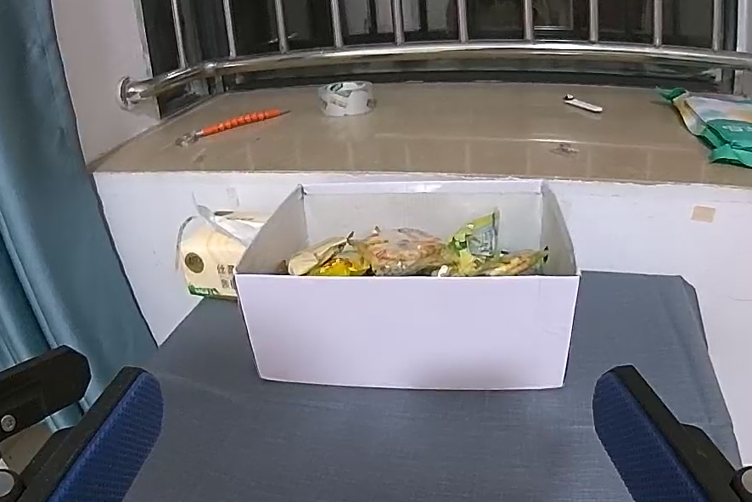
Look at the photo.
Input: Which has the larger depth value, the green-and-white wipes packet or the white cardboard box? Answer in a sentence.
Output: The more distant is the green-and-white wipes packet.
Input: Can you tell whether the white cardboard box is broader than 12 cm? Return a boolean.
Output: True
